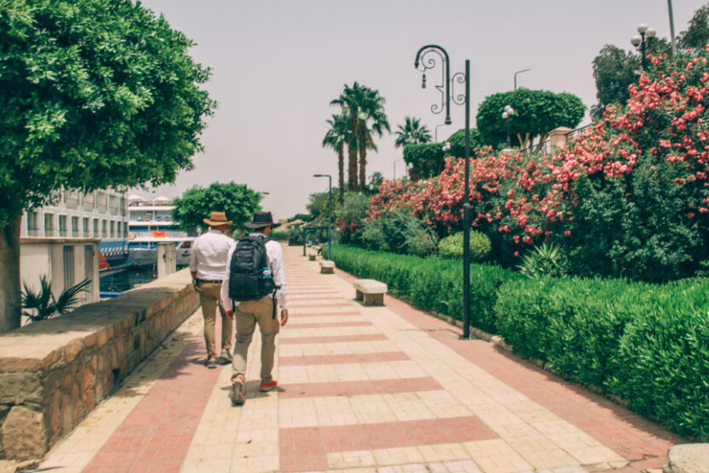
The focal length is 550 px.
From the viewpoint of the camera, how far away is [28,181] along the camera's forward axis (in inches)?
253

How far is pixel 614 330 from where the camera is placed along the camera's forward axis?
18.5 ft

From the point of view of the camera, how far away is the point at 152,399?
6225 mm

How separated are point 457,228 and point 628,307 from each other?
1284 centimetres

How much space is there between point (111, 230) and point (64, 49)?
2317 inches

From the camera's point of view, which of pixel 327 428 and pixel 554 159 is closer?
pixel 327 428

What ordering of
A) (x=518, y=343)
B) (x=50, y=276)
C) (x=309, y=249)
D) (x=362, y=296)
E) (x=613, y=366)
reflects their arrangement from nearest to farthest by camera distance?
(x=613, y=366) < (x=518, y=343) < (x=50, y=276) < (x=362, y=296) < (x=309, y=249)

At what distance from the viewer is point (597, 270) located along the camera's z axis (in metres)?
10.1

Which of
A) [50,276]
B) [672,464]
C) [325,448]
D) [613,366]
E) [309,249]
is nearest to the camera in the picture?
[672,464]

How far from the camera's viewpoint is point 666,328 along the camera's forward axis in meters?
4.78

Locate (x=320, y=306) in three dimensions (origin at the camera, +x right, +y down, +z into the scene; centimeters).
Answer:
(-88, 182, 1457)

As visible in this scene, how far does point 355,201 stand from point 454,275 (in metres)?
22.4

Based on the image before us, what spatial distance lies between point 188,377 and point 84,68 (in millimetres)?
3836

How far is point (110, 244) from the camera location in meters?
56.6

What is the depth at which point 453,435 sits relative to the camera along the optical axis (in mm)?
4987

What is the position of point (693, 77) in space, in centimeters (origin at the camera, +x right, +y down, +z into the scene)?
(584, -274, 923)

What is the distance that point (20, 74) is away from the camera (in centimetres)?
563

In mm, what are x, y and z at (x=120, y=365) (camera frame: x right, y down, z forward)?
(-2770, 1528, 6732)

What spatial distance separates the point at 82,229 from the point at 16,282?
49316 mm

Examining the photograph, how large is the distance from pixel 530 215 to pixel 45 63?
9.33 metres

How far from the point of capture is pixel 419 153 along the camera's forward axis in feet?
180

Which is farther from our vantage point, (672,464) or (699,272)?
(699,272)

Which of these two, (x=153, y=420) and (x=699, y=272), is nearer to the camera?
(x=153, y=420)
